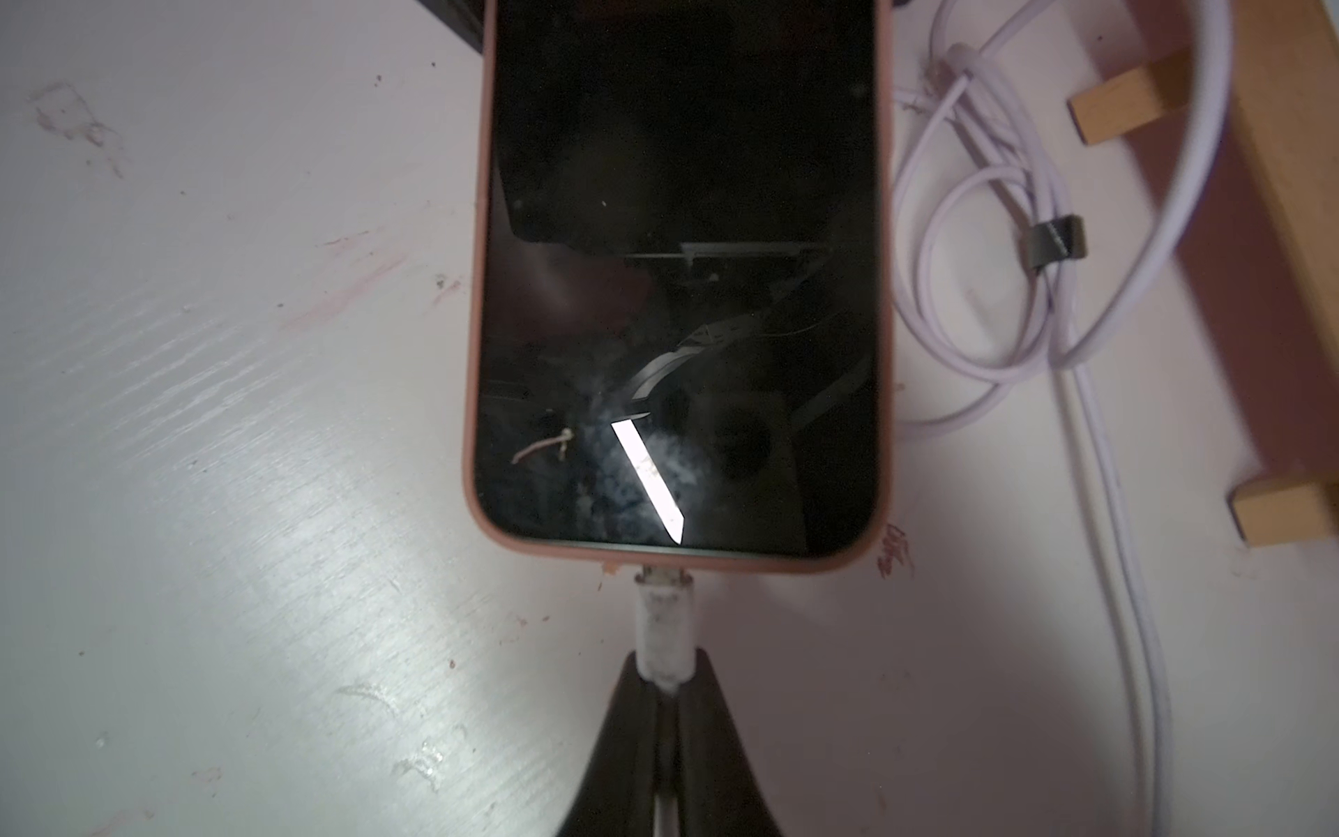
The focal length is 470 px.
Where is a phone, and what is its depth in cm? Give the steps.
Position in the image: (681, 396)
Edge pixels: (474, 282), (889, 286)
Span in the image = √((889 - 474)² + (286 - 282)²) = 415 px
Physical span ≈ 7.2 cm
Distance = focal length · physical span / span in the image = 470 · 7.2 / 415 = 8.2 cm
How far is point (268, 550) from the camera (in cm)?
11.5
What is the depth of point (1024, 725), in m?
0.15
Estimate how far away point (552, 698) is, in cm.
12.5
